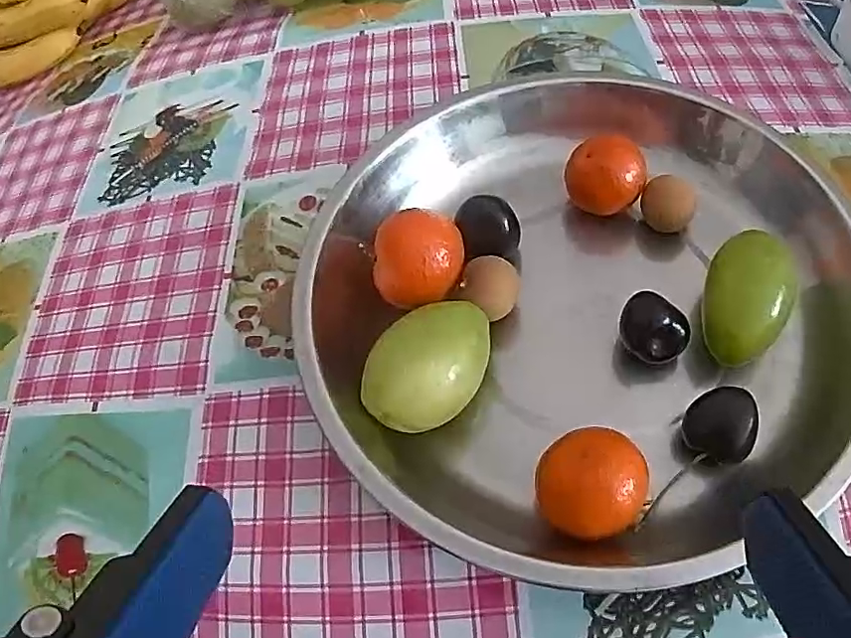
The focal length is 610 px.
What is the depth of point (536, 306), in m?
0.25
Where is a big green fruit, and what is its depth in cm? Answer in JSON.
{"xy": [749, 292], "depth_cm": 21.2}
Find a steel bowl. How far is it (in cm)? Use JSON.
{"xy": [562, 373], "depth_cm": 23.5}
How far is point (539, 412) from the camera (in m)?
0.23
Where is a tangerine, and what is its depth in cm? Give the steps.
Position in the image: (589, 485)
Edge pixels: (534, 483), (648, 483)
Span in the image = 648 − 534 = 114 px
Physical span ≈ 3.6 cm
Depth = focal length × physical span ÷ span in the image = 610 × 3.6 ÷ 114 = 19.3 cm
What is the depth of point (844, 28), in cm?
33.0
